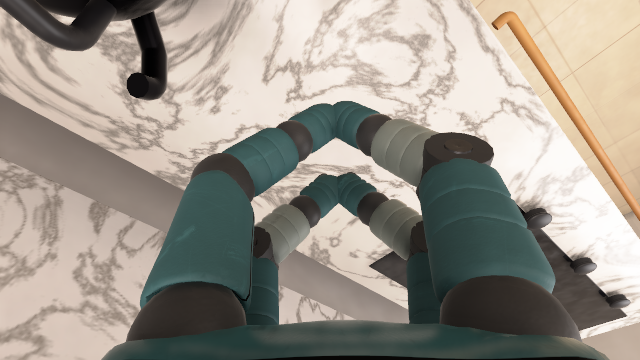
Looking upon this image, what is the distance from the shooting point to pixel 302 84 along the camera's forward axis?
0.481 metres

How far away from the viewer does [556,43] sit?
1249mm

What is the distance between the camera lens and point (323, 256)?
2.558ft

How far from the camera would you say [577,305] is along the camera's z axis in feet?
2.970

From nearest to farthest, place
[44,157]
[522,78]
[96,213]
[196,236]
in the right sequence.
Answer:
1. [196,236]
2. [522,78]
3. [96,213]
4. [44,157]

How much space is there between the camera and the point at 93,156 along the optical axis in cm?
88.0

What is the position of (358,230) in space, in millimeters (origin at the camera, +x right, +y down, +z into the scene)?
(101, 132, 710)

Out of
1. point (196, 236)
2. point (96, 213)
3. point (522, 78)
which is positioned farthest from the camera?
point (96, 213)

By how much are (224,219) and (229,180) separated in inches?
0.56

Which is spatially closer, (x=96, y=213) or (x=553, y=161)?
(x=553, y=161)

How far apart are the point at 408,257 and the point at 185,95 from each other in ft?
1.697

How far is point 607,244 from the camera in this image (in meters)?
0.725

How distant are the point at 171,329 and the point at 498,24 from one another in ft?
2.299

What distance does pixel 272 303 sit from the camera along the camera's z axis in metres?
0.087

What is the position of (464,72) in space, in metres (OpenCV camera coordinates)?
(0.247, -0.184, 0.463)

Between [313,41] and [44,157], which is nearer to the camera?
[313,41]

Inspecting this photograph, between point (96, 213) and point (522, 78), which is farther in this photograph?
point (96, 213)

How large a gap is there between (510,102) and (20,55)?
0.859 metres

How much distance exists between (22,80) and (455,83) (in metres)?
0.771

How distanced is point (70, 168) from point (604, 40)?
7.138ft

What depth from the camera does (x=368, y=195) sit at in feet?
0.392

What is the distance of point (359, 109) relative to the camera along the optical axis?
4.01 inches

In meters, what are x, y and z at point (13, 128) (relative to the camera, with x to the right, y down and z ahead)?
(-0.877, -0.147, 0.776)
